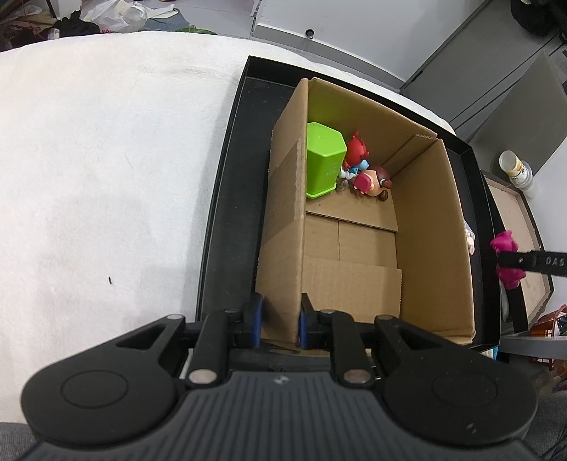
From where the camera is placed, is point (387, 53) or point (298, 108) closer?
point (298, 108)

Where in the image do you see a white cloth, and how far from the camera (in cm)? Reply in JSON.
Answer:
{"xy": [106, 160], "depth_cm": 21.1}

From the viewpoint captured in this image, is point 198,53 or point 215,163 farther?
point 198,53

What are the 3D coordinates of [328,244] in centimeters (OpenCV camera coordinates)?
(4.6, 0.6, 25.0)

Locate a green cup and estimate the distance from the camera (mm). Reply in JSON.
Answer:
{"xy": [324, 163], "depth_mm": 211}

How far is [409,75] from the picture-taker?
3.989 feet

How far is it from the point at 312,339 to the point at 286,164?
116mm

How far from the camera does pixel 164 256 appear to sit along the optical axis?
20.7 cm

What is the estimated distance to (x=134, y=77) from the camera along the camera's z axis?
9.72 inches

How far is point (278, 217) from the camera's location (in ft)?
0.556

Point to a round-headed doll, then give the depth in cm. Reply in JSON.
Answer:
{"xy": [372, 181], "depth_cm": 25.6}

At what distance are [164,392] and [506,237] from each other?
34.5 centimetres

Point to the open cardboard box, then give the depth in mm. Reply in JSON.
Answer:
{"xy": [283, 227], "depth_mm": 157}

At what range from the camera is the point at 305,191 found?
149 millimetres

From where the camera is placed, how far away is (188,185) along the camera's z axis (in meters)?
0.232

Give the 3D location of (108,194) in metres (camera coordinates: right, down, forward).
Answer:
(-0.158, -0.039, 0.204)

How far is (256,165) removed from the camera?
0.262 m

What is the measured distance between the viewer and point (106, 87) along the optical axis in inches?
9.13

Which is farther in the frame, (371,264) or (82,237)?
(371,264)

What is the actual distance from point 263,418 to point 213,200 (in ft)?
0.591

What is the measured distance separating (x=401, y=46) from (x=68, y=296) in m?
1.615
